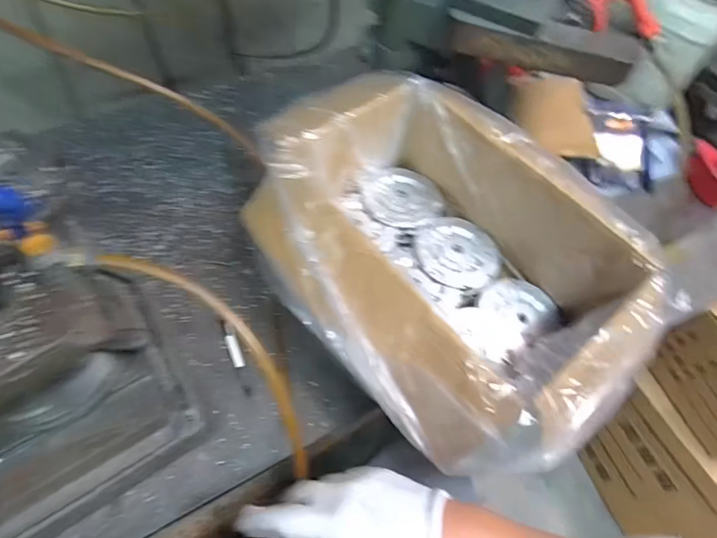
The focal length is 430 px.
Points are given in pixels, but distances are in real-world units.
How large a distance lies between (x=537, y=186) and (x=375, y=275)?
0.276 metres

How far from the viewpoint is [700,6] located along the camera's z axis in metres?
0.775

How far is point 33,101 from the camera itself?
3.038 ft

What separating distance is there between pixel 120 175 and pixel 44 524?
562 mm

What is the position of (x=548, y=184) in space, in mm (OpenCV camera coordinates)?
(255, -113, 567)

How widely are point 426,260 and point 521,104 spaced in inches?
17.88

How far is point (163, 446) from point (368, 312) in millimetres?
317

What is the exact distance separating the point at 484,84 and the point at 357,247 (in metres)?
0.442

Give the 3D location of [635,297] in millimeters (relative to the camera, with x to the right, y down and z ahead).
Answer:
(319, 33, 483)

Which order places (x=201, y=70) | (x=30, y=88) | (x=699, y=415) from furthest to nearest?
(x=201, y=70) > (x=30, y=88) > (x=699, y=415)

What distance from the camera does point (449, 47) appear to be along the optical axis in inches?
25.13

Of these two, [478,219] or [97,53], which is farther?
[97,53]

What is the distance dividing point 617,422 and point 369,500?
0.956m

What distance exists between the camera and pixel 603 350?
0.455 meters

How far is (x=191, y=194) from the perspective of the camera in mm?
816

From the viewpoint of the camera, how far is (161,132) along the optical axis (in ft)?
2.833

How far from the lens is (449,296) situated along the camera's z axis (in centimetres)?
65.4

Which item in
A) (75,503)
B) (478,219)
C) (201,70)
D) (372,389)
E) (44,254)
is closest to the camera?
(44,254)

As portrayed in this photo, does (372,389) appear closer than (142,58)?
Yes

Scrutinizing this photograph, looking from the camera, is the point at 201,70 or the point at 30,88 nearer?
the point at 30,88

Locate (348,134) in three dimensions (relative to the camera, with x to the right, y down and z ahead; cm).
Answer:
(-1.3, -19.6, 63.0)

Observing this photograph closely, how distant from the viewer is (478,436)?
0.428 m

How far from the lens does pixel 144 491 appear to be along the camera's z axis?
0.574 m
